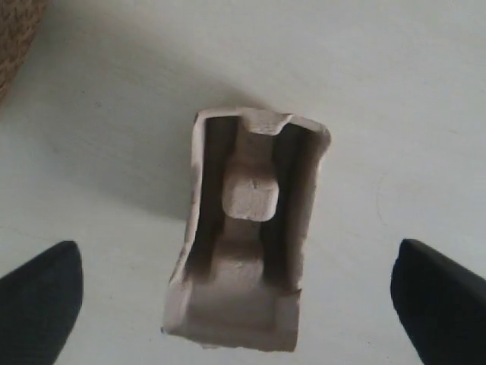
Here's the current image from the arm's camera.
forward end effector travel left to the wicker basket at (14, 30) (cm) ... 7.6
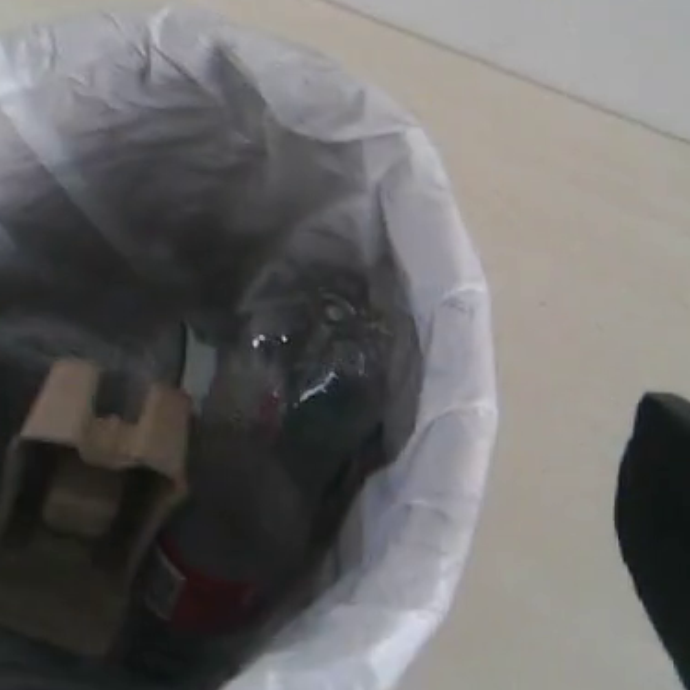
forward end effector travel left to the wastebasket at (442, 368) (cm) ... 11.0
